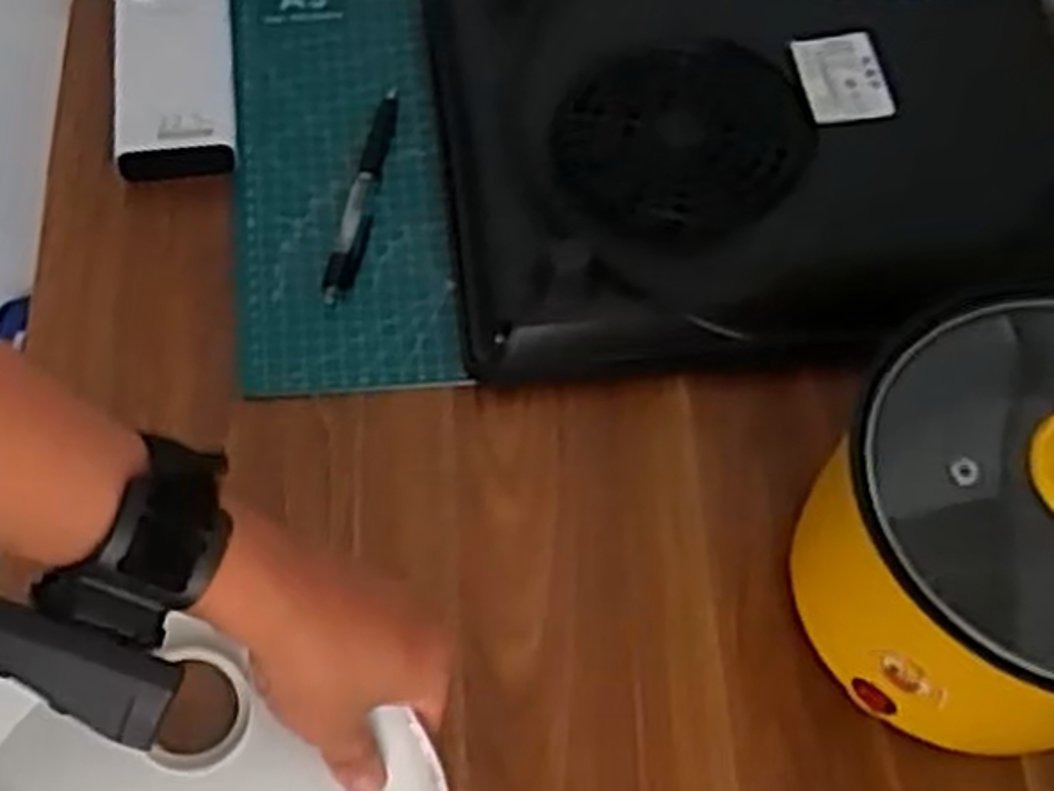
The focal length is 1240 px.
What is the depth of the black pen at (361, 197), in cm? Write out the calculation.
Opposite edges: (393, 91), (334, 302)
Real span parallel to the image plane ≈ 12.1 cm
Span in pixels = √((393 - 334)² + (302 - 91)²) = 219 px
Depth = focal length · real span / span in pixels = 1240 · 12.1 / 219 = 68.5 cm
